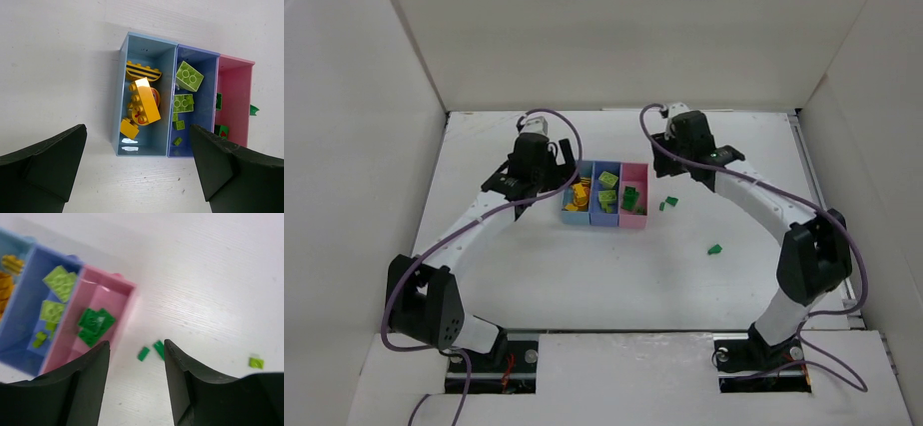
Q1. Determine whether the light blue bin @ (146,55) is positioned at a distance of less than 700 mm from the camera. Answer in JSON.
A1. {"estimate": true}

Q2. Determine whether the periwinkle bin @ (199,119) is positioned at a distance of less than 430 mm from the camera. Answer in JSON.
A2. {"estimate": true}

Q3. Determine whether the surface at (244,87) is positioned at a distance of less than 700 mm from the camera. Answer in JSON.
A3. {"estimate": true}

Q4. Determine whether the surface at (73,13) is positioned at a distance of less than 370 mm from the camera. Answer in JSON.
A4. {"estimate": true}

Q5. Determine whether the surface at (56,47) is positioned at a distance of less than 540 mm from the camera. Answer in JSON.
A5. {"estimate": true}

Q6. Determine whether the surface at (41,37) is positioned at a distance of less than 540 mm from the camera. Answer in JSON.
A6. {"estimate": true}

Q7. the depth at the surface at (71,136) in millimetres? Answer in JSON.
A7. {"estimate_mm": 122}

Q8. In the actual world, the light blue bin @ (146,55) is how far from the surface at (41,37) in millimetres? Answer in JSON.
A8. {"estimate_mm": 168}

